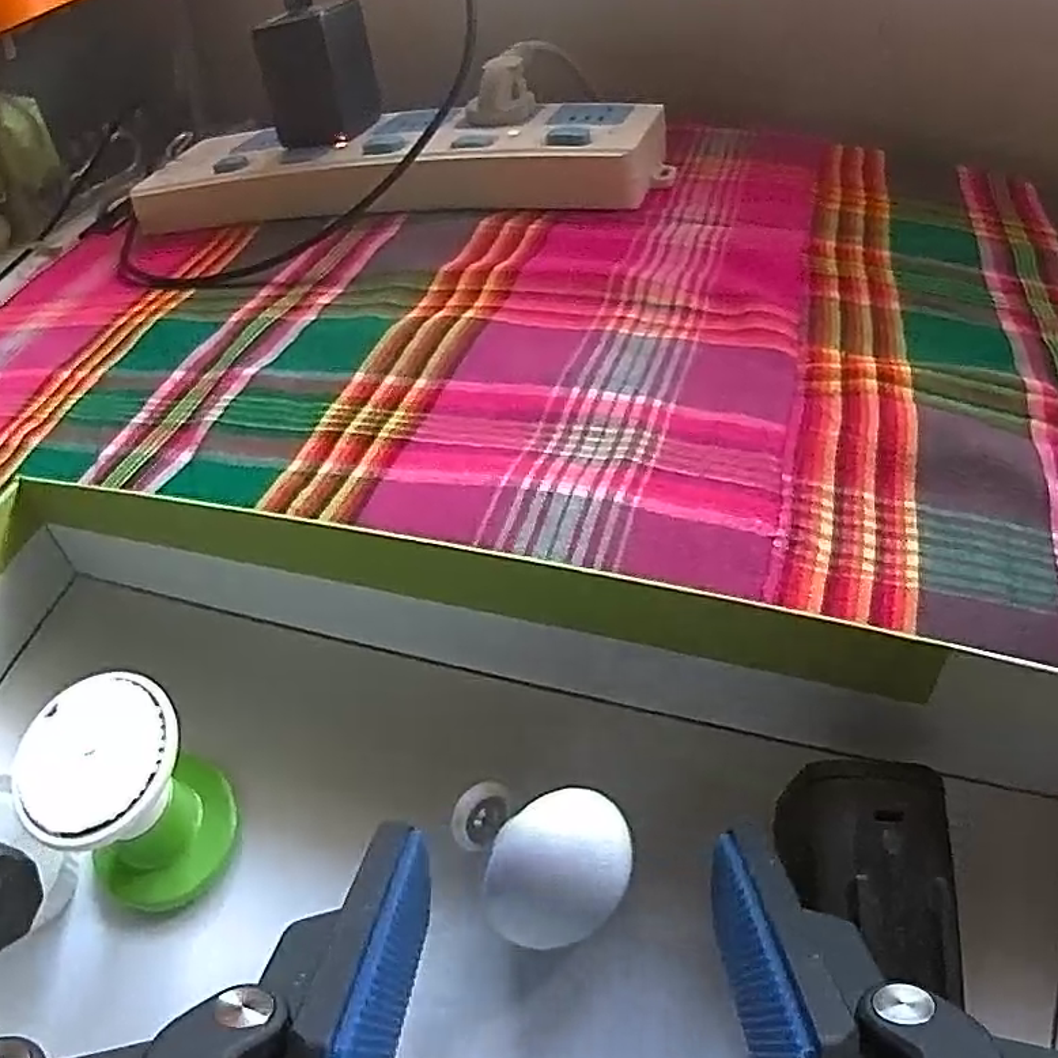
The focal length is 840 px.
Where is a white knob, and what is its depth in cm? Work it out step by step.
Location: (559, 864)
Edge pixels: (487, 854), (630, 884)
Size in the image = sqrt((630 - 487)^2 + (884 - 854)^2) = 146 px
Real size: about 2.1 cm
Distance = focal length * real size / size in the image = 840 * 2.1 / 146 = 12.1 cm
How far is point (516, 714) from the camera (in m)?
0.155
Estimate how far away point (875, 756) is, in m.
0.139
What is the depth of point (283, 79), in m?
0.295
